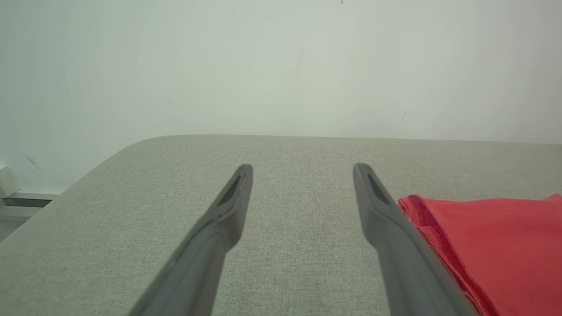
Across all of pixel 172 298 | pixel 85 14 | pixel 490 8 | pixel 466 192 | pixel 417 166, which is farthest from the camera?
pixel 85 14

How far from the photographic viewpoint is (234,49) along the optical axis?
0.589 meters

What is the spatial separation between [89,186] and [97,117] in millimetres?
413

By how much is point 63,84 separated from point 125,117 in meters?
0.164

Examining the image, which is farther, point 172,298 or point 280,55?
point 280,55

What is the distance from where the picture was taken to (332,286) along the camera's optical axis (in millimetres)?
208

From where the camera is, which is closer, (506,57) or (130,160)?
(130,160)

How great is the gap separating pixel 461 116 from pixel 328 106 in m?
0.351

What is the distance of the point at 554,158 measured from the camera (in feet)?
1.286

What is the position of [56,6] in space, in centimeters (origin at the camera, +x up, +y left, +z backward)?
(33.9, 50.2, -57.1)

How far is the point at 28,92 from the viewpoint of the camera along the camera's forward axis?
2.168 feet

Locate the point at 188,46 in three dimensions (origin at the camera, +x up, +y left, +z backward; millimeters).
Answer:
(256, 210, -592)

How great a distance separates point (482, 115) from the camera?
1.998ft

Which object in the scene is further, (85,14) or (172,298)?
(85,14)

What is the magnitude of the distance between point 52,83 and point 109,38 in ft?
0.679

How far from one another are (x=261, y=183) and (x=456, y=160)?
0.317 meters

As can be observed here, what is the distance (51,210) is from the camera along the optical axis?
0.318 m

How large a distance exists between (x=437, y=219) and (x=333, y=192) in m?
0.124

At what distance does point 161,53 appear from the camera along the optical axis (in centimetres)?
60.2

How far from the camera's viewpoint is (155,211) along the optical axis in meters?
0.299

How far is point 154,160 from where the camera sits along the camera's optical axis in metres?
0.418

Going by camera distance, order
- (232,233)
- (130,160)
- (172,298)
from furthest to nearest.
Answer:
(130,160), (232,233), (172,298)

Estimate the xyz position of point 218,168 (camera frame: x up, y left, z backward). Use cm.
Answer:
(-1.6, 9.1, -37.8)
